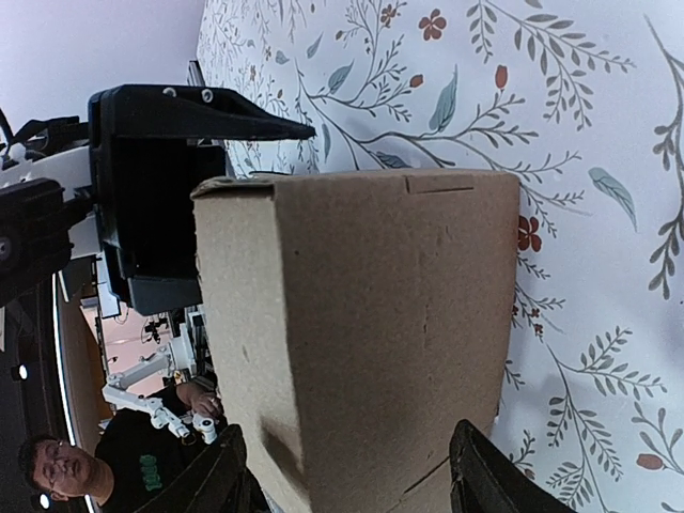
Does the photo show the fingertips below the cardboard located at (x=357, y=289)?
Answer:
yes
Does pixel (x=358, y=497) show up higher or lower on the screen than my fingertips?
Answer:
lower
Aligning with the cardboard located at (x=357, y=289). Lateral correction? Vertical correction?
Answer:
right: 2 mm, up: 46 mm
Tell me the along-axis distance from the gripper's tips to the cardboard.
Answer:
~7 mm
